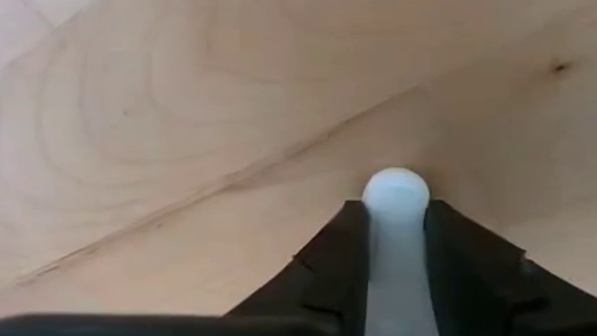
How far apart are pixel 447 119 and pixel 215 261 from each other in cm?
7.4

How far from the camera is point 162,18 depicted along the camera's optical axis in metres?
0.09

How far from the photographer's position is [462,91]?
0.284 feet

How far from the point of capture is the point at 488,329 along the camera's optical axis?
0.07 meters

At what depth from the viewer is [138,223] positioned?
12.4 centimetres

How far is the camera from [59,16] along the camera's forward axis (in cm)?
9.2

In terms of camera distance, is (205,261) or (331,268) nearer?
(331,268)

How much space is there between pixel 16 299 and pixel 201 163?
90 millimetres

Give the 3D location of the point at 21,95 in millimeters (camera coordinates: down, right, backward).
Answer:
(-16, -60, -105)

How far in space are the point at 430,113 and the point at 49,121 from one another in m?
0.09

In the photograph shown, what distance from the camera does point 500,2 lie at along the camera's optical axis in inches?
2.97

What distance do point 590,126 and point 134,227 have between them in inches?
4.43

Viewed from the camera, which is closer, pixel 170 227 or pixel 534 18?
pixel 534 18

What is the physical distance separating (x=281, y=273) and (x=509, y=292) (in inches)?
1.32

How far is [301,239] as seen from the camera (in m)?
0.12

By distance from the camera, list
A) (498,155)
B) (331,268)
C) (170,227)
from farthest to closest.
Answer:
1. (170,227)
2. (498,155)
3. (331,268)

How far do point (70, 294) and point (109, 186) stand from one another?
5.1 centimetres

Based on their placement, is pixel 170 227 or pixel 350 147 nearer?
pixel 350 147

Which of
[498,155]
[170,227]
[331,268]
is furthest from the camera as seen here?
[170,227]

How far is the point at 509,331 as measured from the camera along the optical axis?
0.06 meters

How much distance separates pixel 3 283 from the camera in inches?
5.88

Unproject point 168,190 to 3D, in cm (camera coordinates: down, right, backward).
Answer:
(0.5, -3.1, -11.5)

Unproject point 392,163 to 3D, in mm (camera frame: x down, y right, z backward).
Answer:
(-1, 21, -100)
